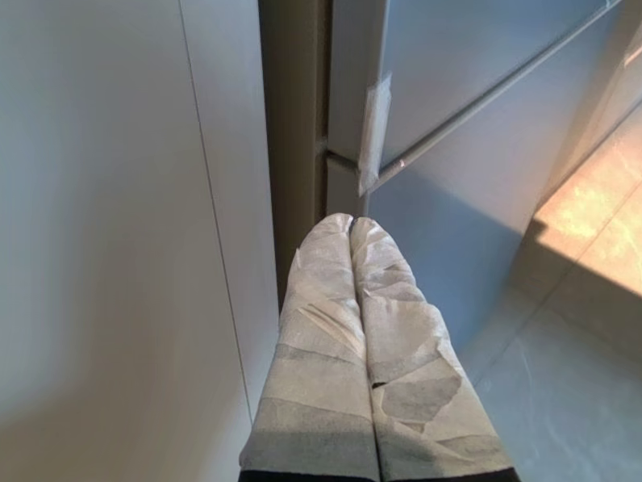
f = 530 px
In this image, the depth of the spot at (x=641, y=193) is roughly 170.0 cm.
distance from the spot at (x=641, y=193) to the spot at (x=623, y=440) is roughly 87.9 cm
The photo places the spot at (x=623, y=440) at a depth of 114.8 cm.
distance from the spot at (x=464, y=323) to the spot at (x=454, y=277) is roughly 29.0 cm
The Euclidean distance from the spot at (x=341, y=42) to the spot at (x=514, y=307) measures 113.6 cm.
